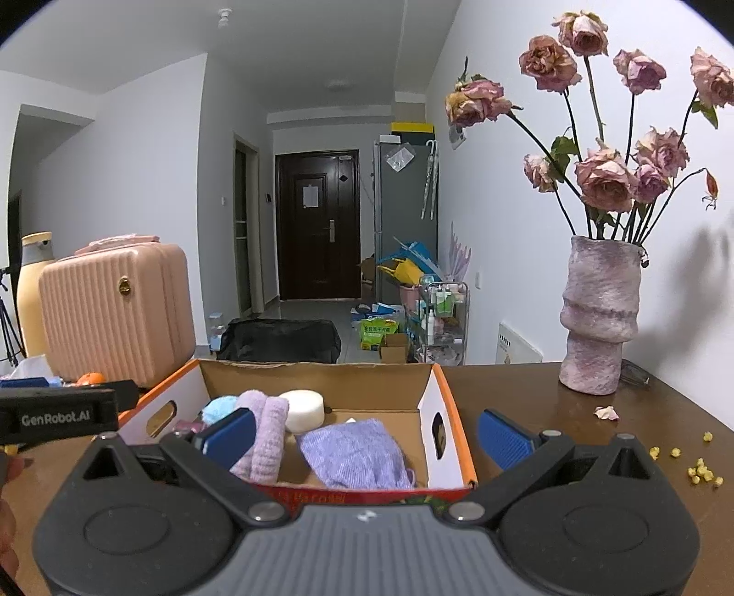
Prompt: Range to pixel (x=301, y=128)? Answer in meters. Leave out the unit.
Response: 4.12

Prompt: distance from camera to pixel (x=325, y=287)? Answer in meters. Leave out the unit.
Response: 4.86

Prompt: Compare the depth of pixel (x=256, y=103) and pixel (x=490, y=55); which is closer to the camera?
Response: pixel (x=490, y=55)

